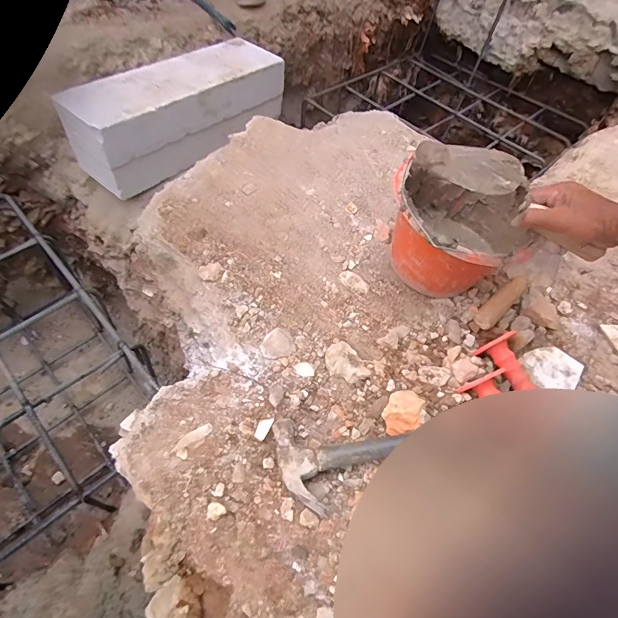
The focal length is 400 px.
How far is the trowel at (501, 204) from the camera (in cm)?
50.8
